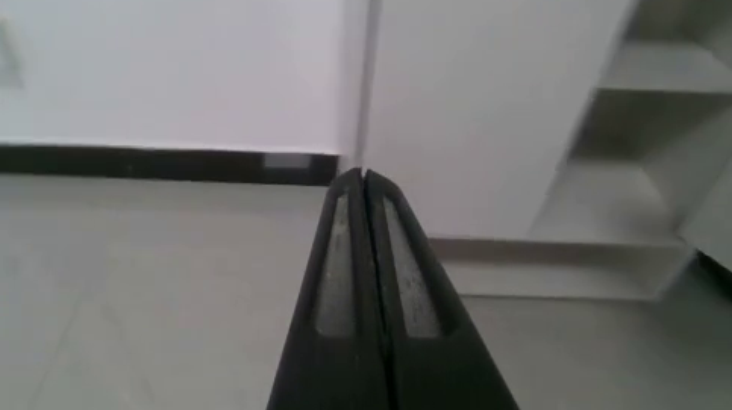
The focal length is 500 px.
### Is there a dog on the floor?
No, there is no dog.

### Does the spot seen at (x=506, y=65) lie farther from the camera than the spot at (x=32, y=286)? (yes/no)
no

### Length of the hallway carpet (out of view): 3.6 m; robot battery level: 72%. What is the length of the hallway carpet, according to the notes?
The hallway carpet is listed as 3.6 m long.

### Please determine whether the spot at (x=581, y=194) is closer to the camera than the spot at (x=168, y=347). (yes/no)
no

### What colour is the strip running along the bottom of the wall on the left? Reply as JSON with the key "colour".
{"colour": "black"}

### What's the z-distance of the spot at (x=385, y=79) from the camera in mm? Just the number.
440

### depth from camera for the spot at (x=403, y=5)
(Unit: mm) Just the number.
398

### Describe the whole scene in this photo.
The view is of an indoor room with a pale floor and a white wall, seen past a pair of dark gripper fingers. White furniture with open shelves stands on the right. The background is slightly blurry.

